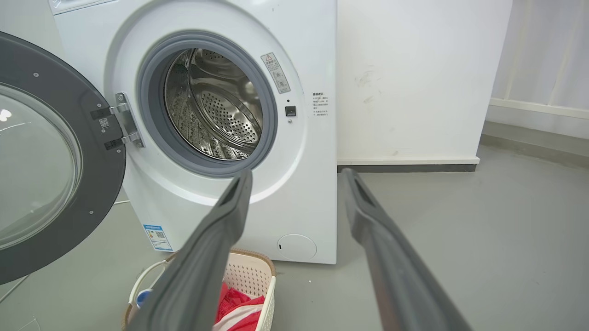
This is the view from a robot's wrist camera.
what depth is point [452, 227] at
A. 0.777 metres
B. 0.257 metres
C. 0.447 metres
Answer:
A.
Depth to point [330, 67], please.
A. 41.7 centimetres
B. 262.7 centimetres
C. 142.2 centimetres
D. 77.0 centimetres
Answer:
A.
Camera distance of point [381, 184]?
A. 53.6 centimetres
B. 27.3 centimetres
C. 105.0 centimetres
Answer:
C.
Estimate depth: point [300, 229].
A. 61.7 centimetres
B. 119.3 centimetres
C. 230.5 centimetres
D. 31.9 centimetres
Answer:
A.
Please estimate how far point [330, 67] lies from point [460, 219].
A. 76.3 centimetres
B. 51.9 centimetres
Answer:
A.
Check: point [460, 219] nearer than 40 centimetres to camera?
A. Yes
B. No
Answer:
B.
